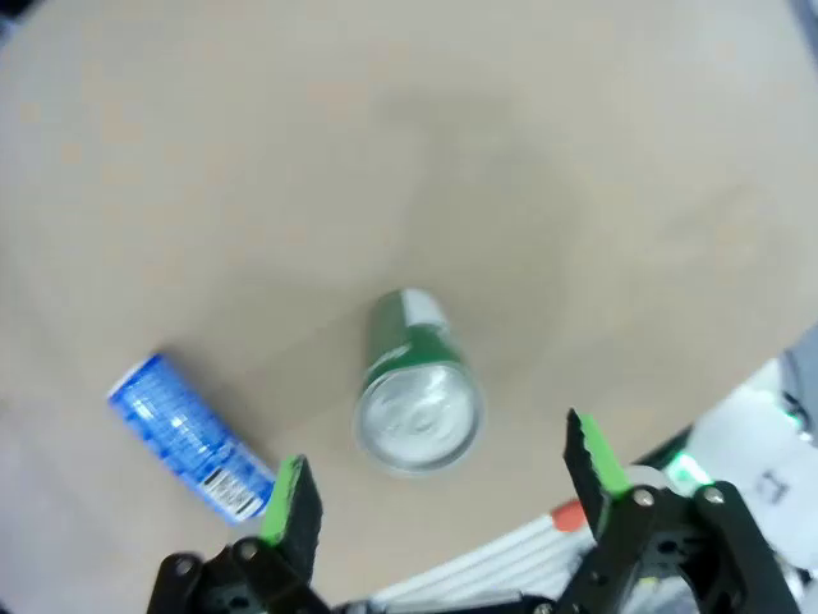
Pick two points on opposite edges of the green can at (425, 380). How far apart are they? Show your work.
Real size ≈ 4.5 cm
Endpoints: (364, 375), (476, 385)
Size in the image = √((476 − 364)² + (385 − 375)²) = 112 px
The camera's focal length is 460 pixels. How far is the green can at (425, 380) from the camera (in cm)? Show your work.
Distance from the camera = focal length × real size / size in the image = 460 × 4.5 / 112 = 18.5 cm
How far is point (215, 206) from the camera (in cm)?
27.9
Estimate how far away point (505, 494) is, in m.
0.35
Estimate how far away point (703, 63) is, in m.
0.27
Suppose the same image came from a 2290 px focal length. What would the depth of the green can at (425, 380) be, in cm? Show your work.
Distance from the camera = focal length × real size / size in the image = 2290 × 4.5 / 112 = 92.0 cm
